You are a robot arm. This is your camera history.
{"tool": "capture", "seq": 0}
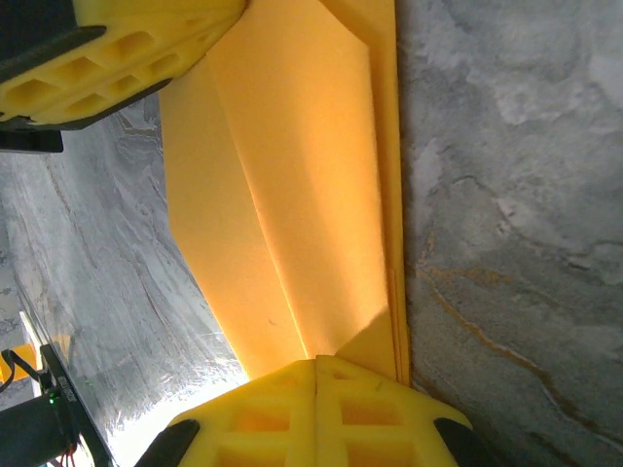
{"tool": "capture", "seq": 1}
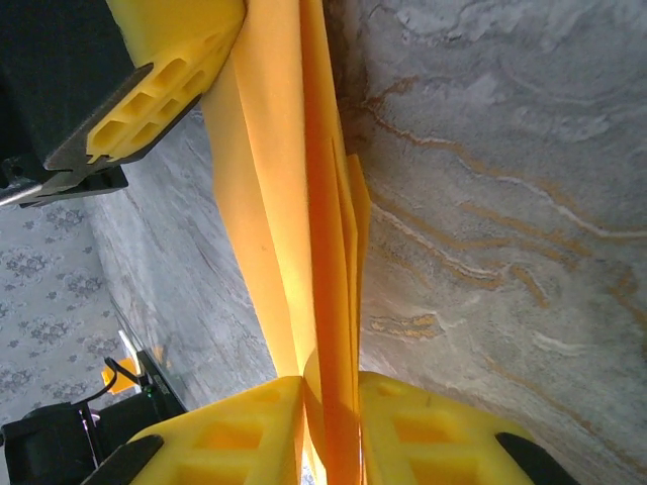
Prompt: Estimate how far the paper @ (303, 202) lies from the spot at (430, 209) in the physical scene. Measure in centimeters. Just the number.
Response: 3

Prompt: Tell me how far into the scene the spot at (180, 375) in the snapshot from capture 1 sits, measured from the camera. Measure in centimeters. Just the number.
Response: 35

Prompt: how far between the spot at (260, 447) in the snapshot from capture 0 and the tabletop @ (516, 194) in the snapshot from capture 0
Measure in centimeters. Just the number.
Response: 6

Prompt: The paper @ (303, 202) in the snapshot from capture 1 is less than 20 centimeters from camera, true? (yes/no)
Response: Yes.

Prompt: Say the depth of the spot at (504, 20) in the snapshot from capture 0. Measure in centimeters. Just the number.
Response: 5

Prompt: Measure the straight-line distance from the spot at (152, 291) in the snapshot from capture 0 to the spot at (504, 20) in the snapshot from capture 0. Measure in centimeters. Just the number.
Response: 17

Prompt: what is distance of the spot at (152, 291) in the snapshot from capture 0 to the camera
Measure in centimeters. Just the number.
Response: 17

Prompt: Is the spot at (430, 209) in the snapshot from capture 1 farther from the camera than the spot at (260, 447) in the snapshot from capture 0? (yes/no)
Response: Yes.

